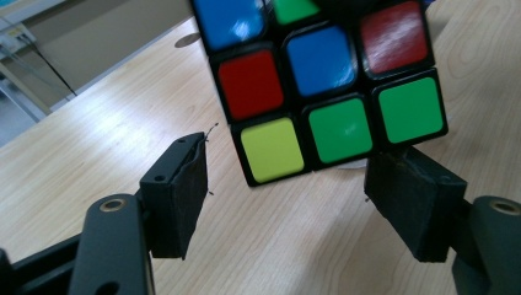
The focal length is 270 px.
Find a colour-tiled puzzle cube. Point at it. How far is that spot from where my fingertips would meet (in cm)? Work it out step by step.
Where the fingertips would meet: at (284, 152), depth ≈ 11.2 cm
Colour-tiled puzzle cube: at (329, 91), depth ≈ 8.1 cm
Ahead = object depth − fingertip depth = 8.1 − 11.2 = -3.1 cm
Right of the fingertips ≈ 1.1 cm
Down from the fingertips ≈ -1.9 cm
Distance = √(ahead² + right² + down²) = √((-3.1)² + 1.1² + (-1.9)²) = 3.8 cm
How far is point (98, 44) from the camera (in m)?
1.378
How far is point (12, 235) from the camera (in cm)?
23.4
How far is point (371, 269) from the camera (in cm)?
13.7
